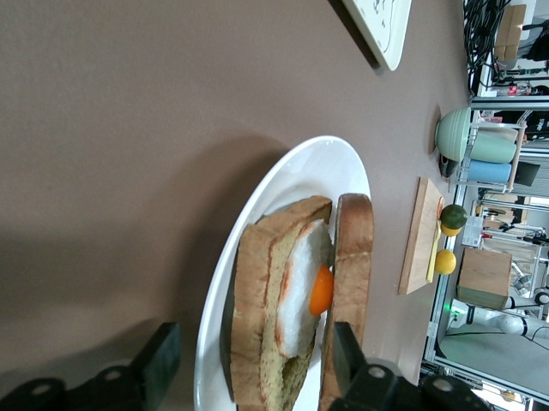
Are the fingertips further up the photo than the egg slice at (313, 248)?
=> No.
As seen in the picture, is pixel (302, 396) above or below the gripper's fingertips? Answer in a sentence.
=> In the picture, pixel (302, 396) is below the gripper's fingertips.
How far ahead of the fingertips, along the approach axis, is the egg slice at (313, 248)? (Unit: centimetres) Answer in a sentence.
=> Looking down the gripper's axis, the fingertips are behind the egg slice at (313, 248) by 4.6 cm.
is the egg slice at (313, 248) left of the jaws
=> No.
